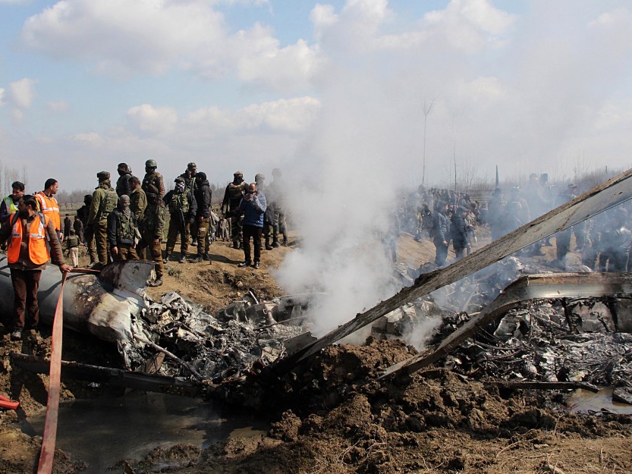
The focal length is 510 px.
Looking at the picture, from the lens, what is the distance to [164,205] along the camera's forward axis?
35.4 feet

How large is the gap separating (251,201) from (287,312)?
3748 mm

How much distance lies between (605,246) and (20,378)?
1325 centimetres

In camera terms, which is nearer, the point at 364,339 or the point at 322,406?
the point at 322,406

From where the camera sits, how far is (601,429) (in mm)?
4418

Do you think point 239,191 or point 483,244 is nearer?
point 239,191

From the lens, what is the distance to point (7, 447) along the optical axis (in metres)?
4.68

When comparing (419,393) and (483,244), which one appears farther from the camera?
(483,244)

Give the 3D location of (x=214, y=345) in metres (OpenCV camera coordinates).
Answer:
(-1.39, 1.48, 6.90)

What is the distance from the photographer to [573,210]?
4765 millimetres

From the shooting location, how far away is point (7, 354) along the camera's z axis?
6.21 metres

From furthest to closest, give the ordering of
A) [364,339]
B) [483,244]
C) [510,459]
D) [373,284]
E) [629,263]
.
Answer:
[483,244], [629,263], [373,284], [364,339], [510,459]

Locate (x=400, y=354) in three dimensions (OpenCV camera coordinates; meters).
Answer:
(0.97, 1.35, 5.84)

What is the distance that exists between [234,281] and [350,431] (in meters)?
7.03

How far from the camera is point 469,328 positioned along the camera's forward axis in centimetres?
450

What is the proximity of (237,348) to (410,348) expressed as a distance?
2.33m

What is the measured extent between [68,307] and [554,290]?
5.79 m

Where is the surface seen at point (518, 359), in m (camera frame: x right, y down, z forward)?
(2.52, 1.53, 6.35)

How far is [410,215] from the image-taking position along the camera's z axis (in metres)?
18.2

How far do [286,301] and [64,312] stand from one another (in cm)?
341

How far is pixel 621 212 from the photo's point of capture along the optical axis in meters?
13.0

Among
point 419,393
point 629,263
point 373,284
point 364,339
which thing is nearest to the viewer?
point 419,393

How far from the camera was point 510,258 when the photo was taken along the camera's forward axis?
12043 mm
